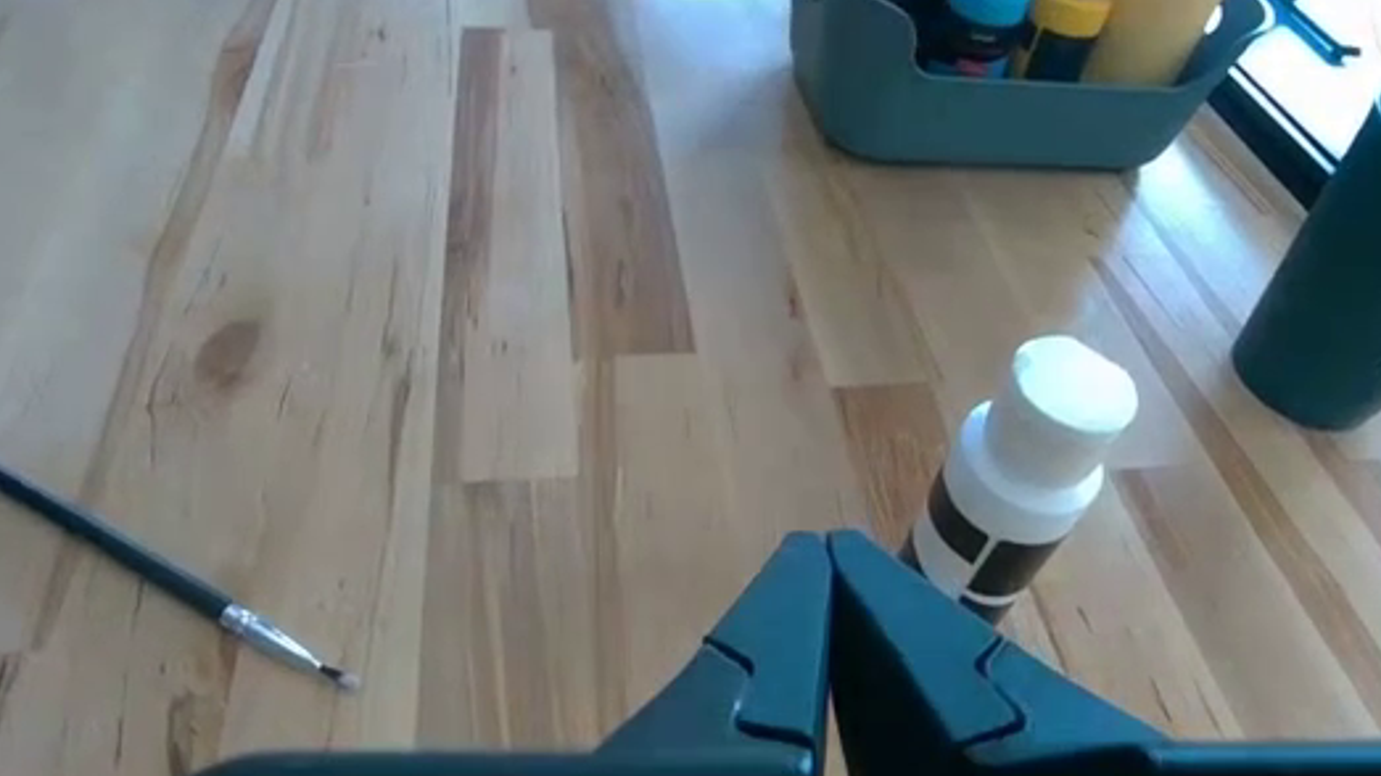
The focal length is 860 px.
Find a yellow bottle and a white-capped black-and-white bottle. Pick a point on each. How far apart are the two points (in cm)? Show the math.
Yellow bottle: pixel (1136, 59), depth ~ 37.8 cm
White-capped black-and-white bottle: pixel (1017, 481), depth ~ 18.7 cm
Difference in the image plane ~ 20.5 cm
Depth difference = 37.8 - 18.7 = 19.1 cm
Distance = sqrt(difference in the image plane**2 + depth difference**2) = sqrt(20.5**2 + 19.1**2) = 28.0 cm
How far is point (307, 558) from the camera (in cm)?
23.5
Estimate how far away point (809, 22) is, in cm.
38.6
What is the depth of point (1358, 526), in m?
0.296
